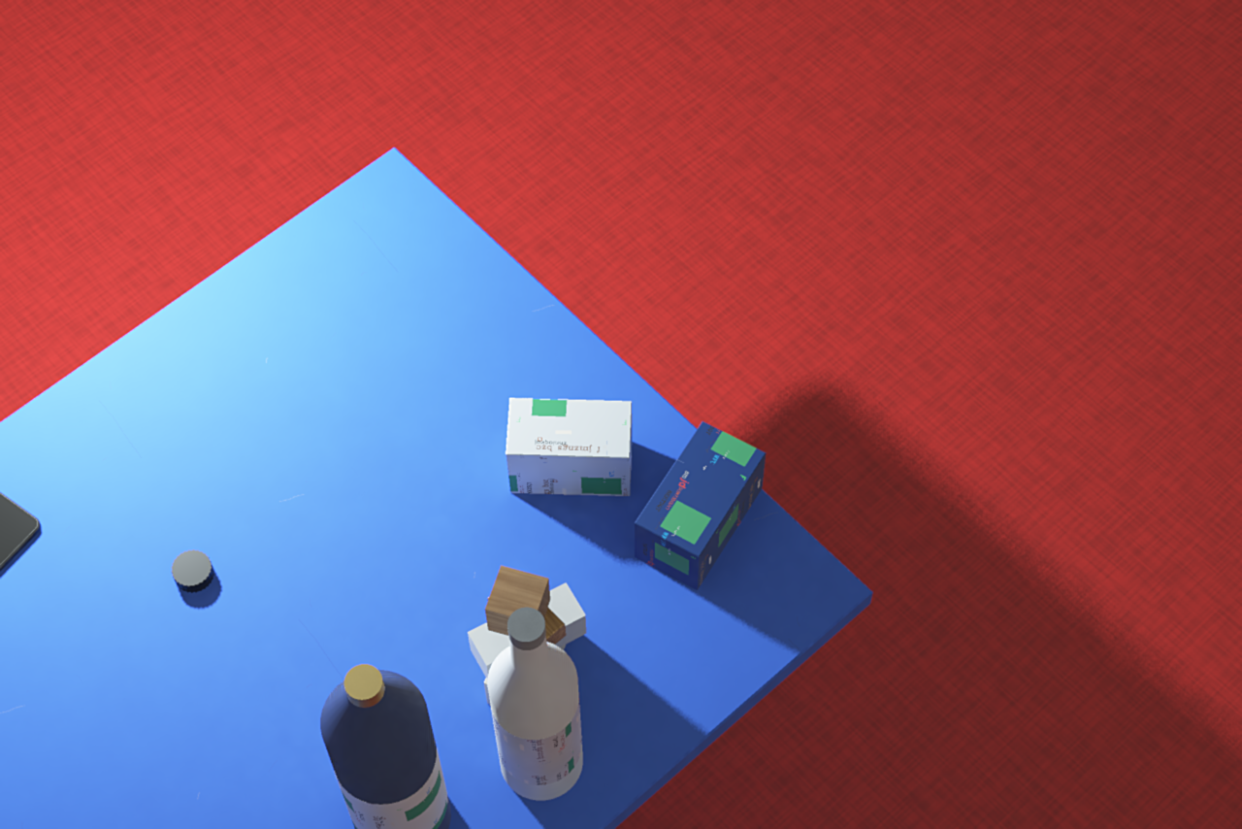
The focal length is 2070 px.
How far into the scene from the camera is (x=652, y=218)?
2967 millimetres

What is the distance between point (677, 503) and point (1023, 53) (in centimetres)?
142.7

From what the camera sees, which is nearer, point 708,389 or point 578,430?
point 578,430

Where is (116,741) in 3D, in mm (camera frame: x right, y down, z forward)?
(-467, 302, 1919)

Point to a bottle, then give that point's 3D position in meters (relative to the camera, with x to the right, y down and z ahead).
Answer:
[536,711], at (-0.070, 0.246, 1.718)

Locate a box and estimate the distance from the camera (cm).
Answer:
(699, 505), 195.5 cm

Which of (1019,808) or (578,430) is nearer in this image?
(578,430)

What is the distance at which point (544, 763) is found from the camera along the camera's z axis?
180.8 cm

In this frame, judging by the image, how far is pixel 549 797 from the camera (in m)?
1.883

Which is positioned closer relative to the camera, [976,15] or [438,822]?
[438,822]

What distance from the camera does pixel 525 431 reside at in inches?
78.39

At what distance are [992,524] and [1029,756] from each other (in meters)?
0.321

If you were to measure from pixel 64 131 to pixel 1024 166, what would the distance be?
1407mm

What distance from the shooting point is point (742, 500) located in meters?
1.988

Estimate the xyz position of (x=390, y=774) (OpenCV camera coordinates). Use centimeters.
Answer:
(-18.6, 28.9, 166.9)

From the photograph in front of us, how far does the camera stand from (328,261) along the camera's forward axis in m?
2.188

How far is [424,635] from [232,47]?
1.448 meters

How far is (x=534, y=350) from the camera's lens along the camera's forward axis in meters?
2.130

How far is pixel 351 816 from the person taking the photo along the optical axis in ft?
5.926
